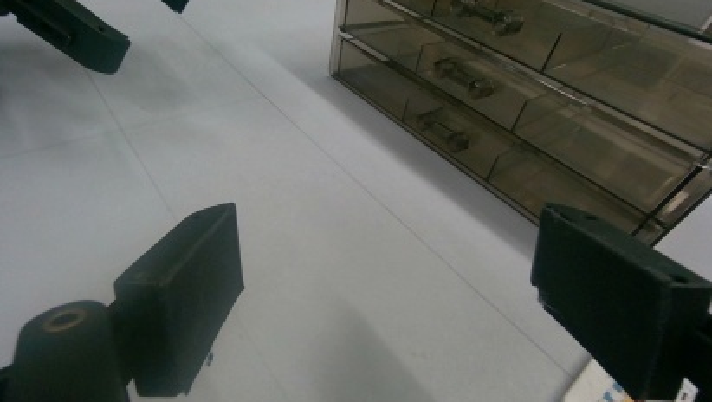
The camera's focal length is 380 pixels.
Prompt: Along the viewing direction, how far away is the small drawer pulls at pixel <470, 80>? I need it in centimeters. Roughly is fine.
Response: About 20 centimeters.

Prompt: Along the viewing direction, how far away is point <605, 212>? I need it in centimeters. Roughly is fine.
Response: About 17 centimeters.

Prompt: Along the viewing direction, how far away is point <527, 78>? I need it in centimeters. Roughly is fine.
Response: About 18 centimeters.

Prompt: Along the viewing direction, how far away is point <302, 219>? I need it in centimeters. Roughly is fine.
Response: About 19 centimeters.

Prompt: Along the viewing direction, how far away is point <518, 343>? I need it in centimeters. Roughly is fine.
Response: About 15 centimeters.

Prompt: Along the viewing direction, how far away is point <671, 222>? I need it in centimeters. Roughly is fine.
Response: About 16 centimeters.

